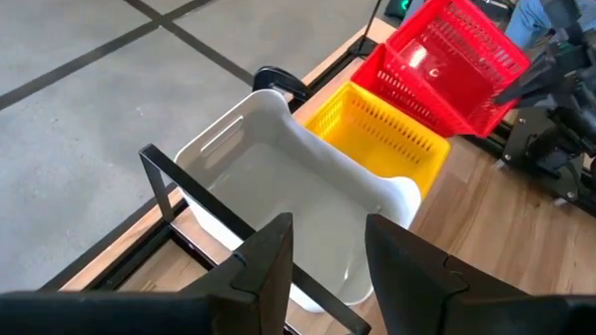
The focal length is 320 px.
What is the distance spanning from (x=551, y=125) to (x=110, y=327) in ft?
2.325

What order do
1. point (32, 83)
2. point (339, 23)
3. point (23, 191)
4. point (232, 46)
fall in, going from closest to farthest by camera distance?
point (23, 191) → point (32, 83) → point (232, 46) → point (339, 23)

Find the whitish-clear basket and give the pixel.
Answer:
[283,190]

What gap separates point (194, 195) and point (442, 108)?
0.325 meters

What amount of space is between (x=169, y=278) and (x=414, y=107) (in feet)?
1.231

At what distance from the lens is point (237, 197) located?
0.357 meters

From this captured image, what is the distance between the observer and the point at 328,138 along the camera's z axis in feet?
1.531

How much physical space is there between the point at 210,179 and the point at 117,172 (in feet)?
3.847

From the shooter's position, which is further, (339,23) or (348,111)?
(339,23)

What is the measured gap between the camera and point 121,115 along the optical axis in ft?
4.877

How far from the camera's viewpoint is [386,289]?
84 mm

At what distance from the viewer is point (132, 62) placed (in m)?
1.681

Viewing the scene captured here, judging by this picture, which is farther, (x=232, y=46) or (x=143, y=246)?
(x=232, y=46)

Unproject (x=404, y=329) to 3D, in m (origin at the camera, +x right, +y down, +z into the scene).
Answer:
(0.025, 0.039, 0.075)

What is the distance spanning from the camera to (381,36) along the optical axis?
657 mm

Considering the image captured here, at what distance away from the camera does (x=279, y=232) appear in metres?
0.087

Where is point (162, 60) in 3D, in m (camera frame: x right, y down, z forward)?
(-0.715, -0.566, 1.724)

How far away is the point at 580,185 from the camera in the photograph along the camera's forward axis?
0.495m
